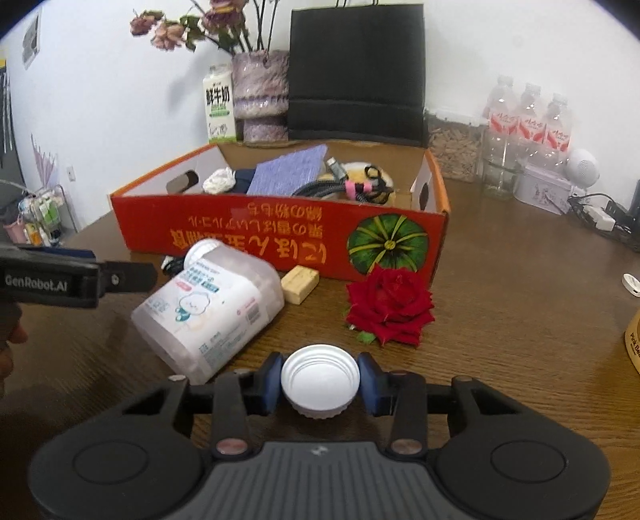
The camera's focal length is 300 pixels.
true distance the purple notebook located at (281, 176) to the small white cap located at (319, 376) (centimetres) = 25.0
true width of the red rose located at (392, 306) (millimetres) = 54
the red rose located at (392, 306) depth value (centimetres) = 18.0
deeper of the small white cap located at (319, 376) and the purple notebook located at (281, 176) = purple notebook
